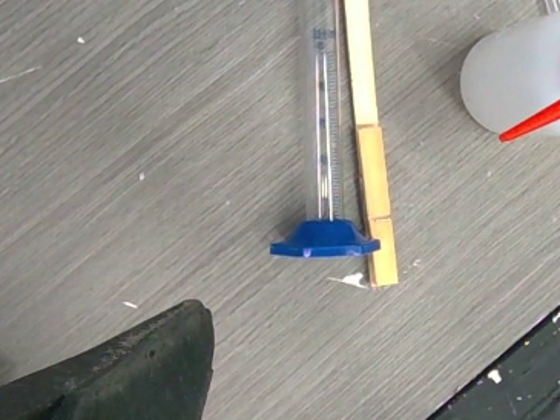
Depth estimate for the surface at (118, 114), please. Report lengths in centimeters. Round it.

The surface at (118, 114) sits 36 cm from the camera.

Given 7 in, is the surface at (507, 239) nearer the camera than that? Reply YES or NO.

NO

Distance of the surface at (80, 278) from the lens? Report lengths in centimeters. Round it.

In camera coordinates, the surface at (80, 278) has a depth of 37 cm.

